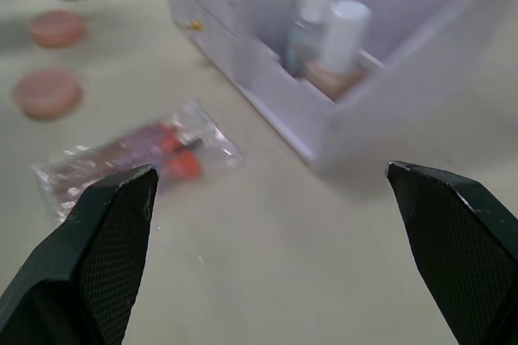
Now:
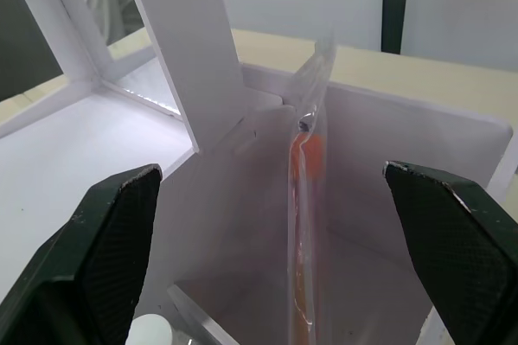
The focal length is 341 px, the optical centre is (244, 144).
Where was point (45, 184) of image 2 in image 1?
out of view
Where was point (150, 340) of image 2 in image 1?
out of view
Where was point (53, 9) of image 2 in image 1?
out of view
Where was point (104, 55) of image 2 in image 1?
out of view
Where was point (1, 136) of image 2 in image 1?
out of view
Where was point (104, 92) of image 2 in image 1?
out of view
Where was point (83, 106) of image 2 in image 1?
out of view
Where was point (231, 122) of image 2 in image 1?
out of view
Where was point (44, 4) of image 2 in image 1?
out of view
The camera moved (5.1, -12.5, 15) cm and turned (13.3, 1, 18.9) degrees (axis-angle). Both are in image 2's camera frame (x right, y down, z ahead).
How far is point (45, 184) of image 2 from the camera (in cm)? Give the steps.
Match in image 1: out of view, so can't triangulate
Estimated depth ≈ 17.9 cm
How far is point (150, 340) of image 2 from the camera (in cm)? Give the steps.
Match in image 1: out of view, so can't triangulate
Estimated depth ≈ 10.6 cm
